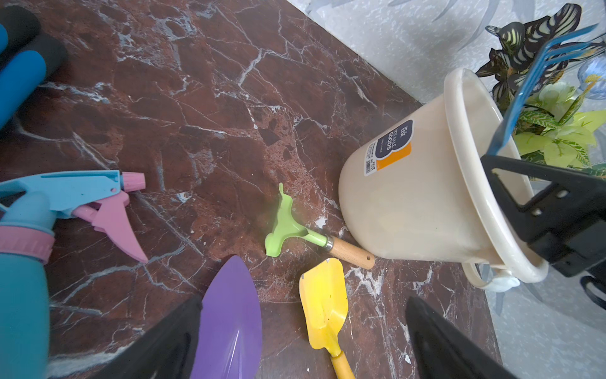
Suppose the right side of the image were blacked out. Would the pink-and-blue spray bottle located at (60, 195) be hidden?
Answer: no
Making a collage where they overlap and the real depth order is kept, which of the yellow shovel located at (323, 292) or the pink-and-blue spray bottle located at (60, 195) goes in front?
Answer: the pink-and-blue spray bottle
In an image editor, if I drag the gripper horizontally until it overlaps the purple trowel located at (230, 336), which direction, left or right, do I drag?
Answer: left
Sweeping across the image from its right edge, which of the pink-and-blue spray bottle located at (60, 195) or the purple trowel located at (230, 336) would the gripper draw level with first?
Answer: the purple trowel
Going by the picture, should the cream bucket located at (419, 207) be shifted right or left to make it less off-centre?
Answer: left
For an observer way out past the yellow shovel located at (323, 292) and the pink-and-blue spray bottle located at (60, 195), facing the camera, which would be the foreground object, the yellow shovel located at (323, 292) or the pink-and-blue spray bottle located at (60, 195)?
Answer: the yellow shovel
